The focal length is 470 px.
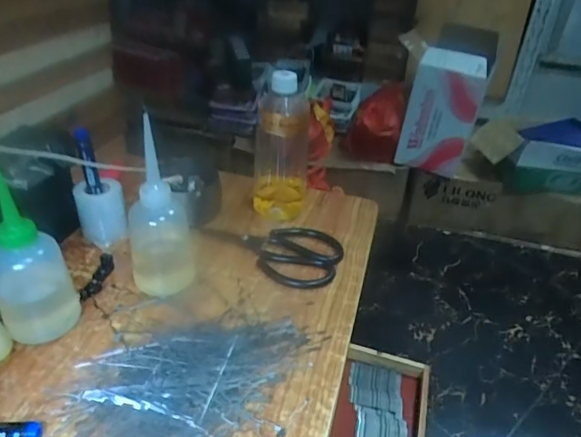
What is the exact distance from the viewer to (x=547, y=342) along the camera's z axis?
1.502 meters

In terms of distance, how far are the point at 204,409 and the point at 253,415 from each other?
40 mm

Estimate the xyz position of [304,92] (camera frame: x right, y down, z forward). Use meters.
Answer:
(0.058, -0.533, 1.991)

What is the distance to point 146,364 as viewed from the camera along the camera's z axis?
1.361 feet

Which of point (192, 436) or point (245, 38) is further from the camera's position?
point (245, 38)

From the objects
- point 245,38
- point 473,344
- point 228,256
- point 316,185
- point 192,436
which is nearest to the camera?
point 192,436

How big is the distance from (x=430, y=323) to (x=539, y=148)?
71.6 centimetres

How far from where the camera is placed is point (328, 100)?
7.046ft

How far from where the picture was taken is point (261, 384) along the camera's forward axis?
0.413 meters

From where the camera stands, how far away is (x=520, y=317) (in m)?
1.593

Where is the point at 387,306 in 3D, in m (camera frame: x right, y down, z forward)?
(0.325, 0.296, 1.581)

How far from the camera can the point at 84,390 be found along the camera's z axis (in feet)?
1.286

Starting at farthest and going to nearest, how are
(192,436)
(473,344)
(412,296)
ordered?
(412,296) > (473,344) > (192,436)

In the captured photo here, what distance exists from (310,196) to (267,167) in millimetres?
81

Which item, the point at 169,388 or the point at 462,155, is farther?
the point at 462,155

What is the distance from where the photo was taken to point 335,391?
1.354 ft

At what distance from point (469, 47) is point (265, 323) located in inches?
65.49

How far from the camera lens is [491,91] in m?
1.943

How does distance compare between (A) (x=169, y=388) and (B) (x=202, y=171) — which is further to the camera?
(B) (x=202, y=171)

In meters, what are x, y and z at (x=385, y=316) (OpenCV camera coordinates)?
(0.311, 0.322, 1.549)

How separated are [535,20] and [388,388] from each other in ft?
5.578

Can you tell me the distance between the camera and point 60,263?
17.18 inches

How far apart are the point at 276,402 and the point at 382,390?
0.755 metres
